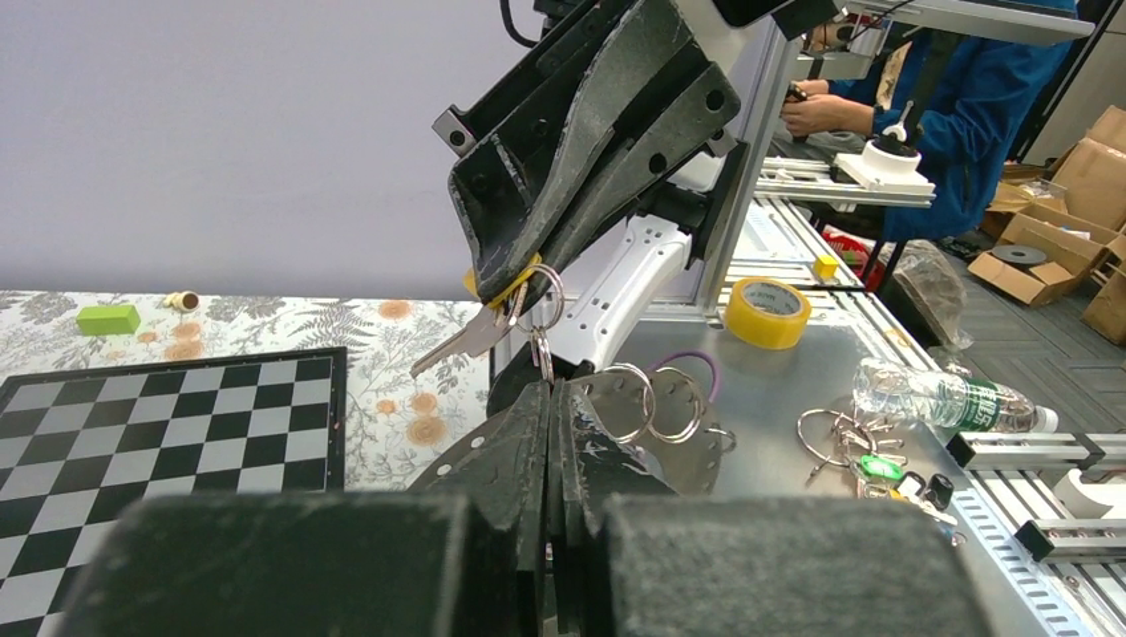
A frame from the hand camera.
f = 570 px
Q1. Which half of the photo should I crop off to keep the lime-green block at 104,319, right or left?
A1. Right.

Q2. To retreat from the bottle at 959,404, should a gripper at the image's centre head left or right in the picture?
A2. Left.

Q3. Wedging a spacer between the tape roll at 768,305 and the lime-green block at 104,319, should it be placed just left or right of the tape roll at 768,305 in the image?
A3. Left.

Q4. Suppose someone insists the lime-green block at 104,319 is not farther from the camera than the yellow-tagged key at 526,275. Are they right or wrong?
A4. Wrong.

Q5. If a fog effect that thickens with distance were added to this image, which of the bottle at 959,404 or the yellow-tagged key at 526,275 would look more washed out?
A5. The bottle.

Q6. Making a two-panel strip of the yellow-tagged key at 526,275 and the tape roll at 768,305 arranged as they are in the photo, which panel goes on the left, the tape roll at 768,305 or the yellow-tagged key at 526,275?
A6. The yellow-tagged key.

